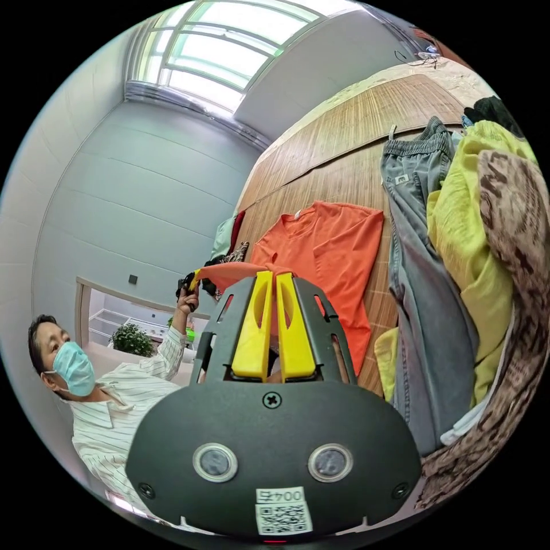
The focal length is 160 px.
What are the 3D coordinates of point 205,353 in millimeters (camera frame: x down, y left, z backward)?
(35, 33, -65)

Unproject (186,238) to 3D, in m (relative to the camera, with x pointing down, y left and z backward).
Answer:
(-0.469, 1.066, -1.687)

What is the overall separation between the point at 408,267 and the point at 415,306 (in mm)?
63

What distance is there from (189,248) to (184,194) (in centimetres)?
68.2

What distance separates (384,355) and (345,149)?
0.663 metres

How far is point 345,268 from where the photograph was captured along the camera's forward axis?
1.196 feet

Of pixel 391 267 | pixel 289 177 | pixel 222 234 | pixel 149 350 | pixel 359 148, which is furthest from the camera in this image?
pixel 149 350

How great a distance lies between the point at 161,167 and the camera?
4.505ft

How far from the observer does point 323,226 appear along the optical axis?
45.6 centimetres

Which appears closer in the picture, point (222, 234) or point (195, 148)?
point (222, 234)

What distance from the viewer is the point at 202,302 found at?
1.864 meters

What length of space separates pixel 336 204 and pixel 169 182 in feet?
6.649

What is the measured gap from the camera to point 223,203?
1.889 meters

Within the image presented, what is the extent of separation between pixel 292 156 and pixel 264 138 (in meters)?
1.505

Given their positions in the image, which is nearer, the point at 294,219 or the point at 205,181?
the point at 294,219

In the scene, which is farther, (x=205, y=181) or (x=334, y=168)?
(x=205, y=181)

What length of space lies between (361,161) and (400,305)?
464 millimetres

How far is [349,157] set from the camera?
431 millimetres

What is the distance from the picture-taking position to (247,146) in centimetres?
195.0

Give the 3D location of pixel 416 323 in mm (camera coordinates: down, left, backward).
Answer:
(62, -189, -162)

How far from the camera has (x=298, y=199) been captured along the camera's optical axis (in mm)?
614

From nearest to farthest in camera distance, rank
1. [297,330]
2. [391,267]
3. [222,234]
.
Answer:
[297,330]
[391,267]
[222,234]

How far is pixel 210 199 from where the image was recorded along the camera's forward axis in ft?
5.870
